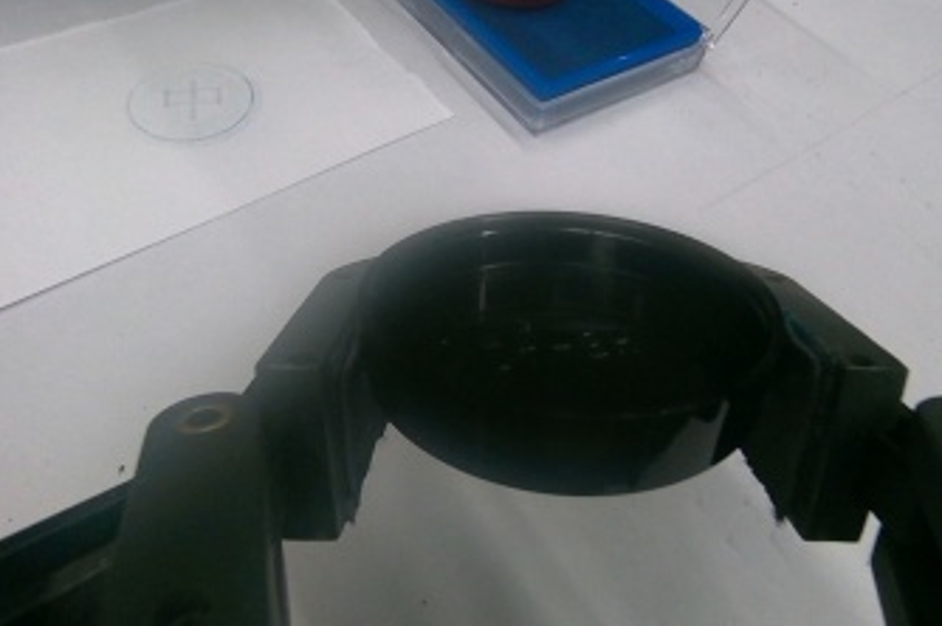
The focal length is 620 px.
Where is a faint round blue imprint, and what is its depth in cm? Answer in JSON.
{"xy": [193, 100], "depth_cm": 20.1}
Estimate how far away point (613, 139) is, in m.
0.218
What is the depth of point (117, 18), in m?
0.220
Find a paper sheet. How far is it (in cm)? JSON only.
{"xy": [46, 184], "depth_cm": 17.5}
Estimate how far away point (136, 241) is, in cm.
16.8
